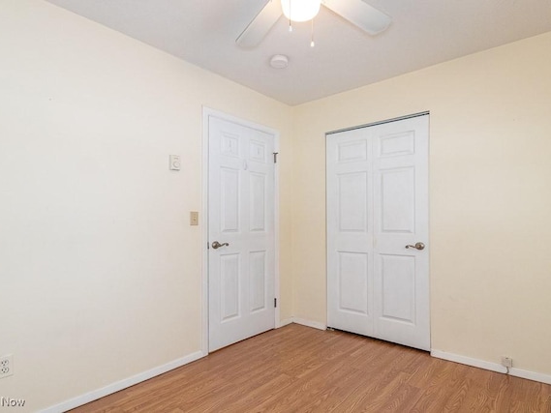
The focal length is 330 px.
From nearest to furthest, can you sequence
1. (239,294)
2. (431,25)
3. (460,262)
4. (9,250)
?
1. (9,250)
2. (431,25)
3. (460,262)
4. (239,294)

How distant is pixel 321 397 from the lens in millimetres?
2183

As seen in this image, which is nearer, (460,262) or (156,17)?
(156,17)

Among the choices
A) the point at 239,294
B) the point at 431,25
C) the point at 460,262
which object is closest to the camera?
the point at 431,25

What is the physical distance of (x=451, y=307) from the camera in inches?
107

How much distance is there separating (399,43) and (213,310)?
2.70 meters

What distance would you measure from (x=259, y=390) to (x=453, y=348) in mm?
1656

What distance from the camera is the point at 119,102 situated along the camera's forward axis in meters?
2.37

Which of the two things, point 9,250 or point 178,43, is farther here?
point 178,43

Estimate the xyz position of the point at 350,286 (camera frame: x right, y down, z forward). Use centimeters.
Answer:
(78, 84, 338)

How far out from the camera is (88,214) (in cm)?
220

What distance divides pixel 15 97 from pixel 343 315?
322 centimetres

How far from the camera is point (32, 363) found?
1.94 metres

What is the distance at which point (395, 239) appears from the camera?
306 centimetres

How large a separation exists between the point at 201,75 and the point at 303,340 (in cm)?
267

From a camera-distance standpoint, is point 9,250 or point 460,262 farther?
point 460,262

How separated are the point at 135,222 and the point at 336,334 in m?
2.27

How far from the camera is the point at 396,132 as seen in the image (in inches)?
121

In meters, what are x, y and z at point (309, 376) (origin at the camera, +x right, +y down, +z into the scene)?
(0.26, 1.29, 2.46)

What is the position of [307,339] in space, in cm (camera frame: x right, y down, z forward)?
(32, 132, 323)

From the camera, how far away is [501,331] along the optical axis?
2483mm

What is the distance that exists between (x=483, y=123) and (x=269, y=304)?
8.58ft

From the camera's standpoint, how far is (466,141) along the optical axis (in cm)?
267
